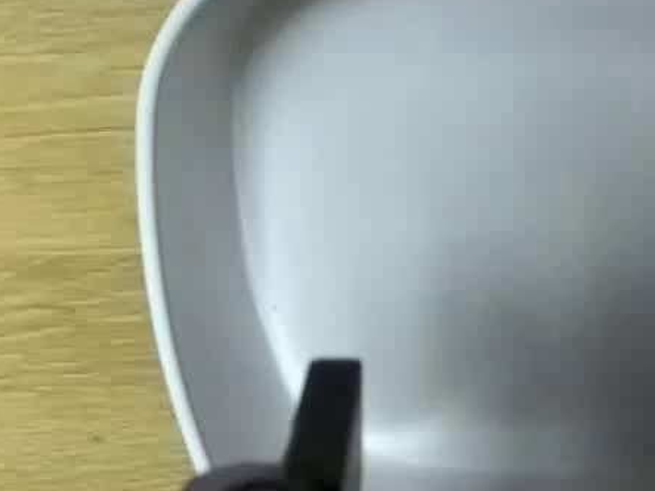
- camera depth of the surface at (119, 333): 32 centimetres.
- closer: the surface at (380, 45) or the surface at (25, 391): The surface at (380, 45).
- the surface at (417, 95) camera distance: 29 centimetres.
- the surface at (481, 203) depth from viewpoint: 30 centimetres.
